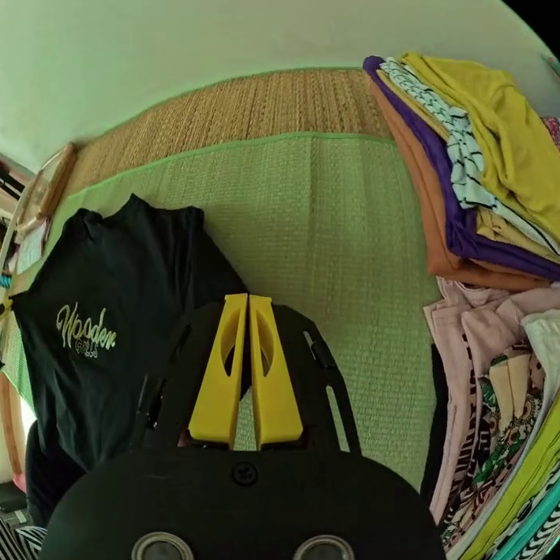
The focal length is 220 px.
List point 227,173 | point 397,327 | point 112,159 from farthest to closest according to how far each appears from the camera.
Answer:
point 112,159 → point 227,173 → point 397,327

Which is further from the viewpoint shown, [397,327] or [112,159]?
[112,159]

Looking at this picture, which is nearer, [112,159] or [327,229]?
[327,229]

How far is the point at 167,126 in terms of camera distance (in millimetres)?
520

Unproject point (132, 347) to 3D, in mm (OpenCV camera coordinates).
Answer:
(-285, 129, 355)

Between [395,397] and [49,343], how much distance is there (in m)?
0.826

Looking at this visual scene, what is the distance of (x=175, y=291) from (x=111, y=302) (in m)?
0.188

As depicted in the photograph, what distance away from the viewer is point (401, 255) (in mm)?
314

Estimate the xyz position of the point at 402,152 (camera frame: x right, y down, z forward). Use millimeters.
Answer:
(221, -225, 332)

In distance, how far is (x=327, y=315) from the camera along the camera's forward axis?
31.1cm

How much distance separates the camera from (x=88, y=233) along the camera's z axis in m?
0.457

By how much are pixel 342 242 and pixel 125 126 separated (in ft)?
2.916

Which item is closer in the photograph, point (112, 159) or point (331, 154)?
point (331, 154)

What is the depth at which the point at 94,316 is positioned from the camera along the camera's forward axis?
392 millimetres

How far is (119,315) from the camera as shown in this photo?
0.380 metres

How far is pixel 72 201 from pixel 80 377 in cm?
65.0

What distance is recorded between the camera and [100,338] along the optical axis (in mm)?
373

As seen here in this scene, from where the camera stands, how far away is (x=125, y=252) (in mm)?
417

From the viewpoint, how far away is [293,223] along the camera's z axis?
357 mm

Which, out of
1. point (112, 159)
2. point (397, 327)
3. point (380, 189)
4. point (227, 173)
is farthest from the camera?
point (112, 159)

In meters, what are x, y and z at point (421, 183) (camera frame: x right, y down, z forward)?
(0.213, -0.145, 0.283)

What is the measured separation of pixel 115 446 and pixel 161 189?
23.20 inches

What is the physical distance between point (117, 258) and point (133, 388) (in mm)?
294
